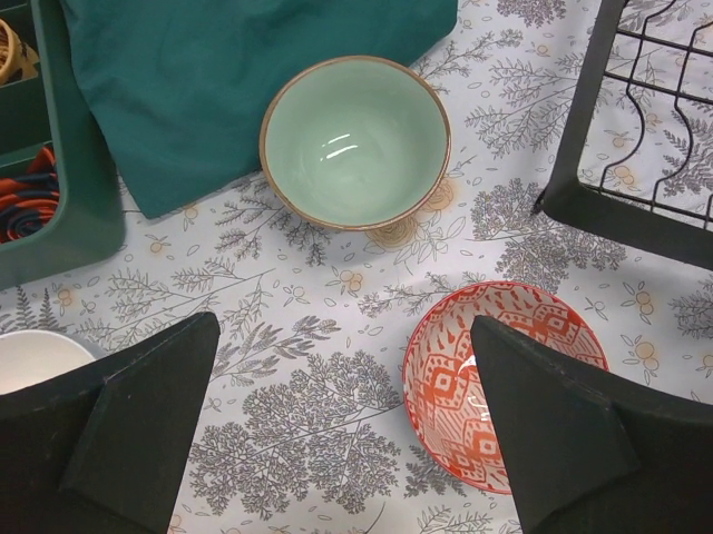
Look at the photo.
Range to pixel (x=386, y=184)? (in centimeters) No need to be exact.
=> 31 cm
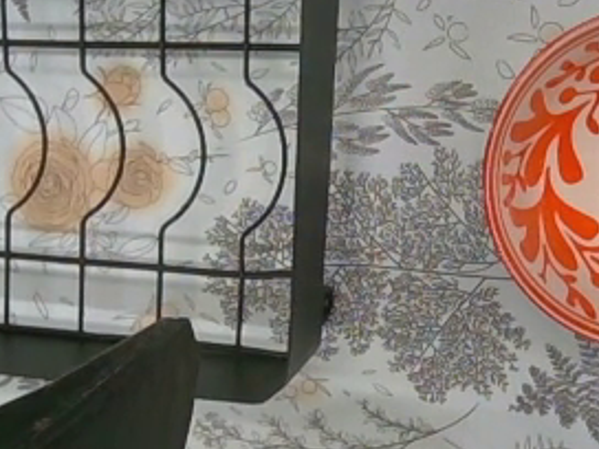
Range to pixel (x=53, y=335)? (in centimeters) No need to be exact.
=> 40 cm
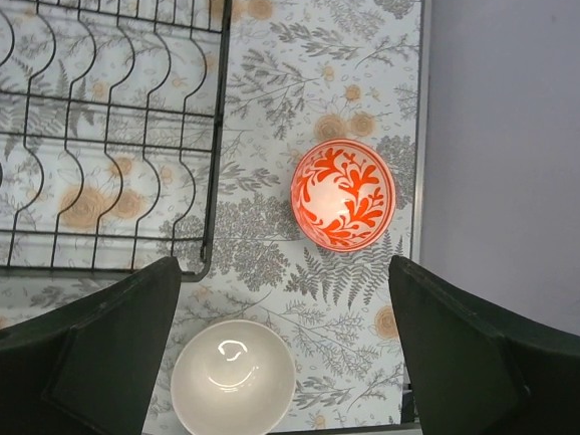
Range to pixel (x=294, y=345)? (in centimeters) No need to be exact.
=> 45 cm
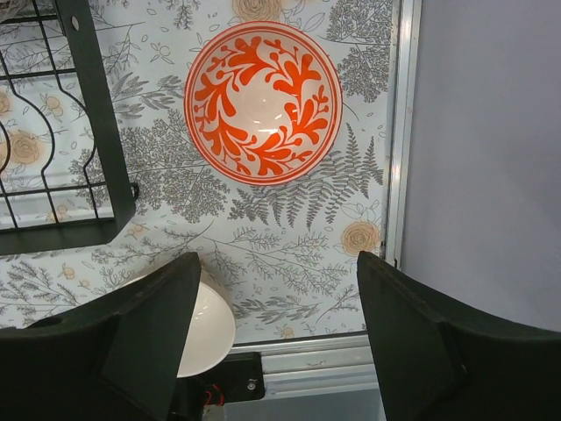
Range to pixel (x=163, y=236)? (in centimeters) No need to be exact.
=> 34 cm
